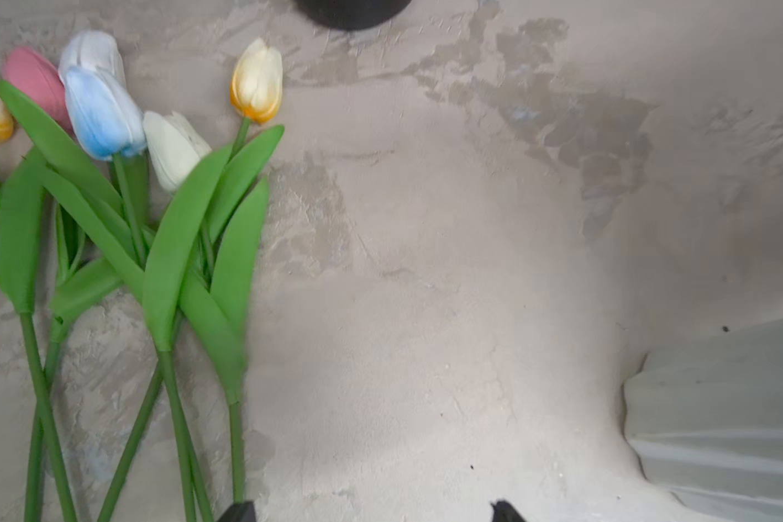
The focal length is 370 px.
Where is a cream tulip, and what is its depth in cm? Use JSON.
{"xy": [178, 146], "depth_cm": 20.1}
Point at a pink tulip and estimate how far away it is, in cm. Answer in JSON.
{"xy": [27, 69], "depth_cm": 22.0}
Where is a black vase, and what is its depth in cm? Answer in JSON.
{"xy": [363, 12], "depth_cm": 26.3}
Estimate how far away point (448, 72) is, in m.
0.269
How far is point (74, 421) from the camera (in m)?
0.201
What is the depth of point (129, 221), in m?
0.201
